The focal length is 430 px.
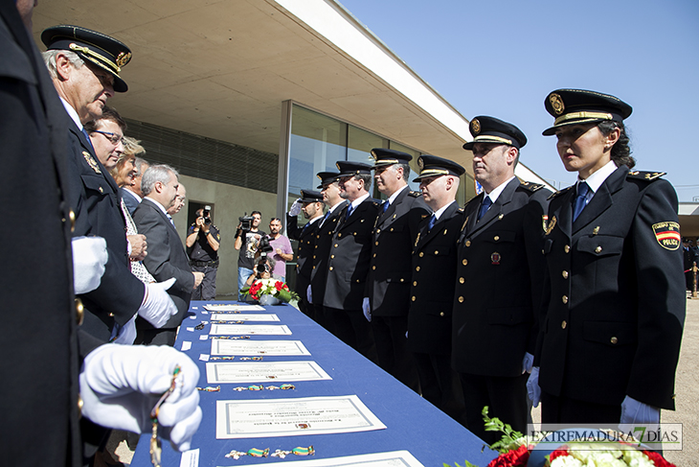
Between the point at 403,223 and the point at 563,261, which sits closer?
the point at 563,261

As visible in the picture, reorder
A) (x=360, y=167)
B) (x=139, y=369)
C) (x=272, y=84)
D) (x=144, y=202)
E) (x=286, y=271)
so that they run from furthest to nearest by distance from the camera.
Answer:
(x=286, y=271) → (x=272, y=84) → (x=360, y=167) → (x=144, y=202) → (x=139, y=369)

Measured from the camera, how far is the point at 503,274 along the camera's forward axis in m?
2.39

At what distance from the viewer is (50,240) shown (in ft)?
1.73

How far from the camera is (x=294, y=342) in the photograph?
246cm

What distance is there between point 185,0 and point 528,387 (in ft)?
16.6

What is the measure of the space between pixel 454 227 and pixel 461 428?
6.22 feet

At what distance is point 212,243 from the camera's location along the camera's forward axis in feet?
22.2

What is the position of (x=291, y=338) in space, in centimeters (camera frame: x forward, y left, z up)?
(260, 35, -64)

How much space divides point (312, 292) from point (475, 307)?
9.31ft

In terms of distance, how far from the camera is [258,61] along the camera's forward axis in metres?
6.41

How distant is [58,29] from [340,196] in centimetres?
379

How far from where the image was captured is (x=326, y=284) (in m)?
4.50

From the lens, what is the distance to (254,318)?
129 inches

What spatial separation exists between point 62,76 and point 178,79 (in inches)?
237

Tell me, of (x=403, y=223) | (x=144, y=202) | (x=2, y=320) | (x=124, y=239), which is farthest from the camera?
(x=403, y=223)

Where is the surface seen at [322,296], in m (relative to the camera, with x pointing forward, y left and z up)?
(4.89, 0.31, -0.72)

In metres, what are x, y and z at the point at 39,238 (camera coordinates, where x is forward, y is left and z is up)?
(0.51, 0.37, -0.01)

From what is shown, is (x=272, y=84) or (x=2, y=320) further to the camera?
(x=272, y=84)

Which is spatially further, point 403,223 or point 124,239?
point 403,223

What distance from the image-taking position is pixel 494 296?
2375mm

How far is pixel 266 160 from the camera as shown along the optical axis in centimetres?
1239

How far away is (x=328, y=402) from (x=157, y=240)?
192 centimetres
